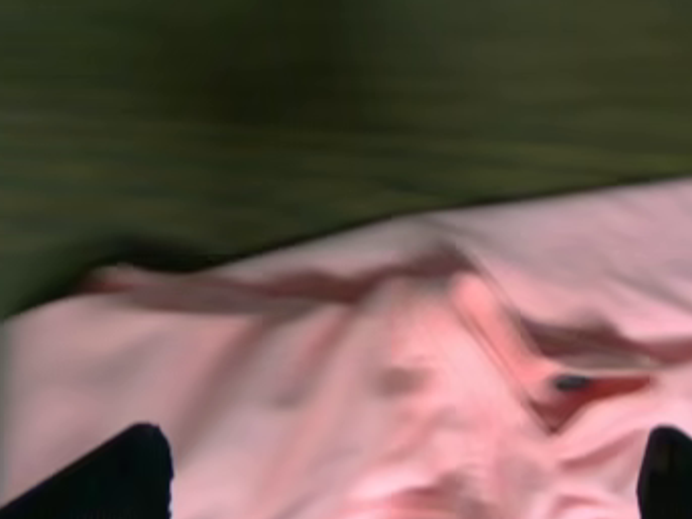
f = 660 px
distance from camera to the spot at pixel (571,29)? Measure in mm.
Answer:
333mm
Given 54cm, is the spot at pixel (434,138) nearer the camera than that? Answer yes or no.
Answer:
yes
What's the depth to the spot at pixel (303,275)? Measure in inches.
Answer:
11.5in
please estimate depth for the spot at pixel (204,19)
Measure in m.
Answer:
0.299m
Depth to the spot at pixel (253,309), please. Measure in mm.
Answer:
276mm
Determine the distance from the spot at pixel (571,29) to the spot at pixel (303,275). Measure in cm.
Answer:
19.3cm
